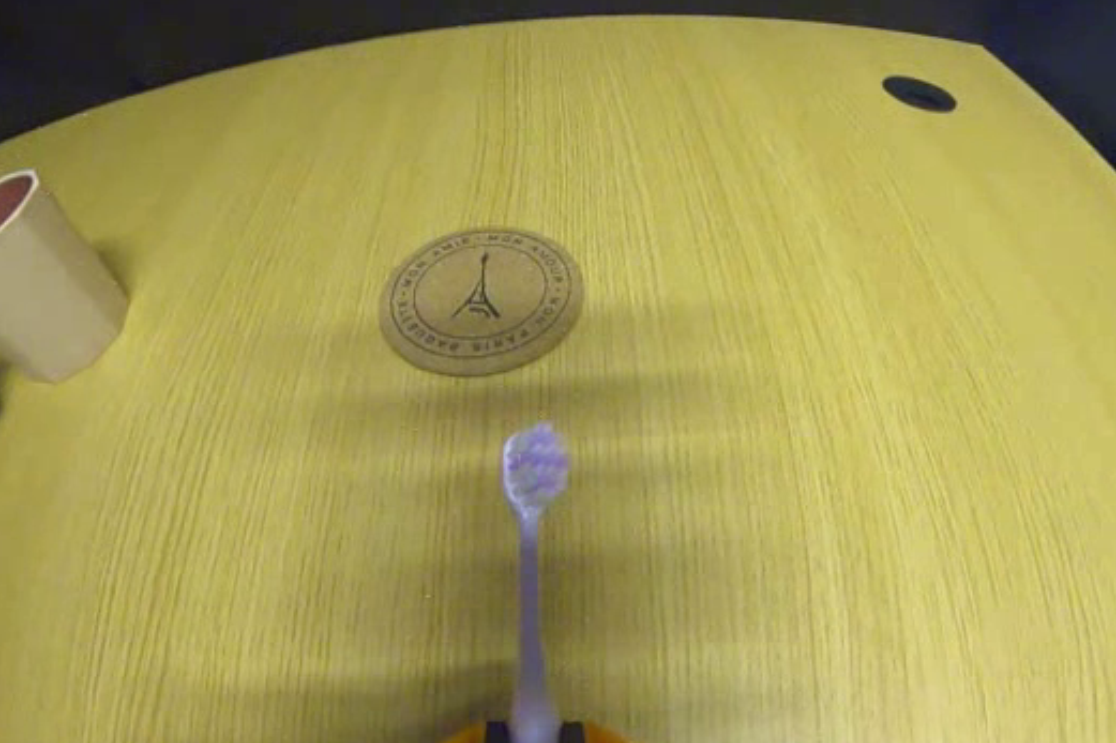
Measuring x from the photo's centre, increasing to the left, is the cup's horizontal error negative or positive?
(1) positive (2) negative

1

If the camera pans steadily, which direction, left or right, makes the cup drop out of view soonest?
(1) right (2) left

1

